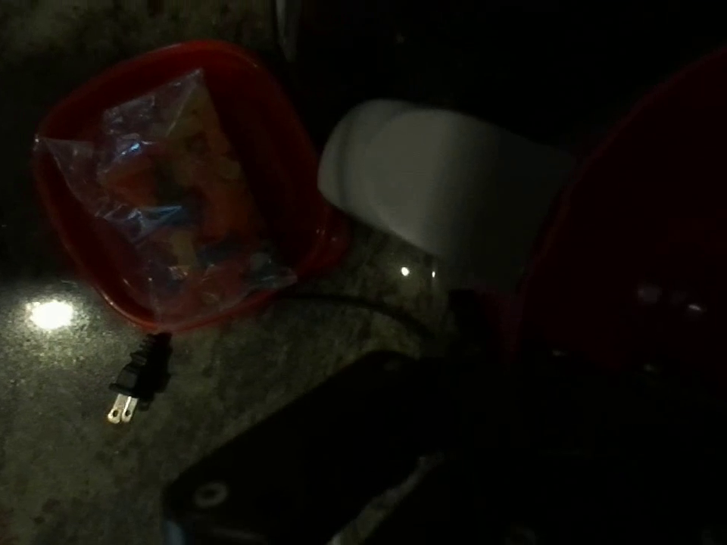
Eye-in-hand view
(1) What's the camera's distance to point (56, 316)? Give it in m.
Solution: Approximately 0.350 m.
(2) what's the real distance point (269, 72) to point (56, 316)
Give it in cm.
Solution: About 19.9 cm apart.
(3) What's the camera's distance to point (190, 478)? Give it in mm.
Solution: I'd say 88 mm.
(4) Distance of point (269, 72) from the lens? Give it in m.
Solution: Estimated at 0.336 m.
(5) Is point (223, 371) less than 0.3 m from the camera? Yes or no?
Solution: No
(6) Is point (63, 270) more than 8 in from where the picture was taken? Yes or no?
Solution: Yes
